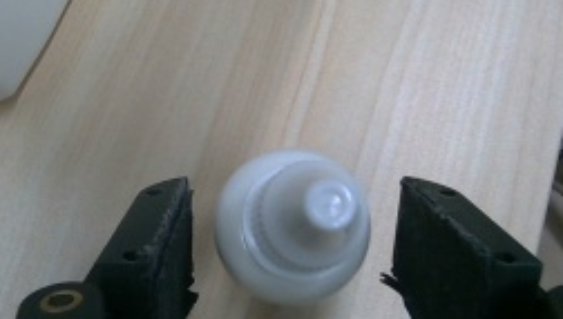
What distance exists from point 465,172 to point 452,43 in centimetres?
4.2

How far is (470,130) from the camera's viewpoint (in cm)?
15.3

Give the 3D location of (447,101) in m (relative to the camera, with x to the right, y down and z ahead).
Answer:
(0.051, -0.018, 0.154)

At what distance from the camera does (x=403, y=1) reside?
0.523 feet

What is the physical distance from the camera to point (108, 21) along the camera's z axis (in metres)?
0.146

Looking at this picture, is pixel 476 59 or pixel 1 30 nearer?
pixel 1 30

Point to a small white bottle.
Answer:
(293, 239)

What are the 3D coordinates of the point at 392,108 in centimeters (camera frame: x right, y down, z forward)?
(3.4, -1.6, 15.1)

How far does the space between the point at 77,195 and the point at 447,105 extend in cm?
11.5

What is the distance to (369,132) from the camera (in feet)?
0.489

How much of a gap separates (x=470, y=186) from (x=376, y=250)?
0.116 feet

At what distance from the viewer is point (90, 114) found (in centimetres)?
14.0

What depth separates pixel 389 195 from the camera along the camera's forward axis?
5.73 inches

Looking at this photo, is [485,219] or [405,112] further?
[405,112]

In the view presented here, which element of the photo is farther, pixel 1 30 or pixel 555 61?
pixel 555 61

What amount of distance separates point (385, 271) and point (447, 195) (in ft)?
0.172

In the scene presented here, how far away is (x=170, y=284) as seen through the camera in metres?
0.080

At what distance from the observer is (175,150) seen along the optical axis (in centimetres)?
14.1
